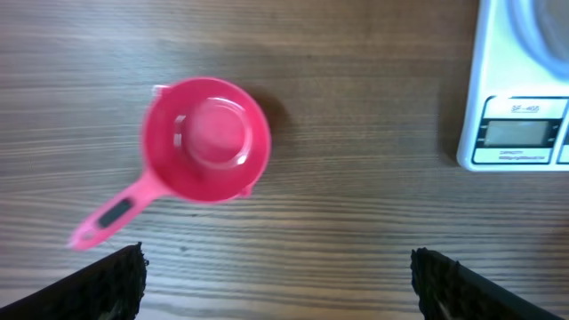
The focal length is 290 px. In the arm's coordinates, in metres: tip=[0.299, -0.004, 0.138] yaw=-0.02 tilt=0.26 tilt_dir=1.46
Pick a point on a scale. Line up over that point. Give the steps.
Scale: pixel (514, 138)
Going straight down, the gripper lands at: (280, 165)
Offset right in the picture ≈ 0.186 m
Offset up in the picture ≈ 0.026 m
Picture right, in the arm's axes = (cos(yaw), sin(yaw)) = (cos(-0.02), sin(-0.02)) = (1.000, -0.020)
Picture up, in the arm's axes = (-sin(yaw), cos(yaw)) = (0.020, 1.000)
Move = offset right × picture right + offset up × picture up = 0.186 × (1.000, -0.020) + 0.026 × (0.020, 1.000) = (0.187, 0.022) m
New position = tip + move = (0.299, -0.004) + (0.187, 0.022) = (0.486, 0.018) m
Distance to move = √(0.187² + 0.022²) = 0.188 m
Lined up to begin with (within 0.02 m)? 0.188 ≥ 0.02, so no
